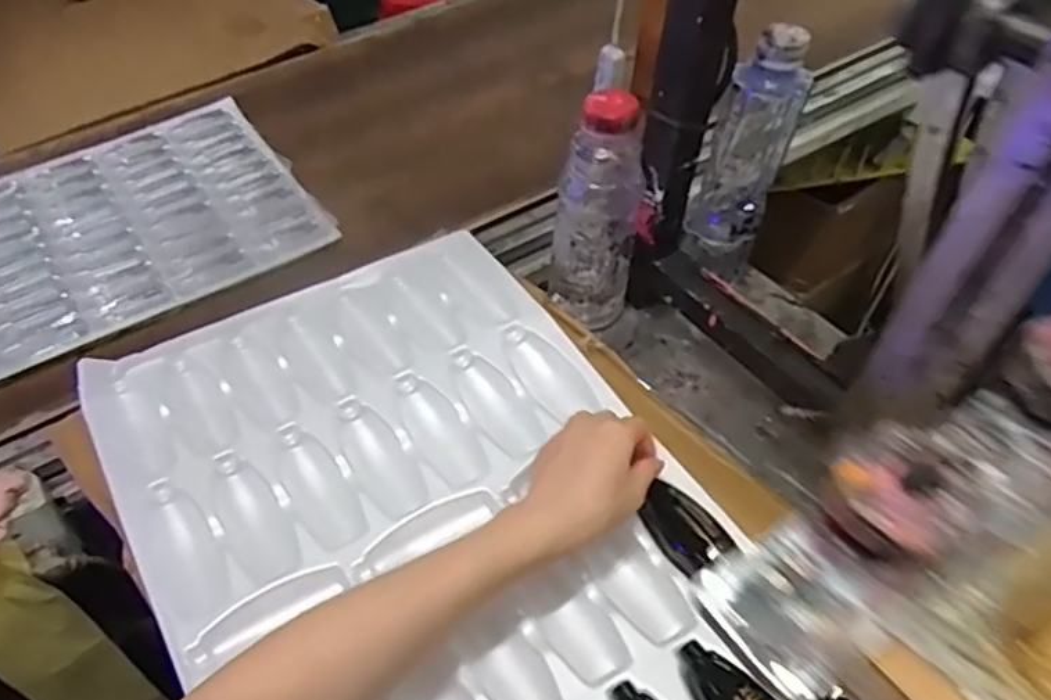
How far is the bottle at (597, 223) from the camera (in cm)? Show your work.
Edge pixels: (618, 88), (580, 322)
Actual span ≈ 18.8 cm
Apparent span = √((618 − 580)² + (322 − 88)²) = 237 px
Focal length ≈ 770 px
Depth = focal length × actual span / apparent span = 770 × 18.8 / 237 = 61.1 cm
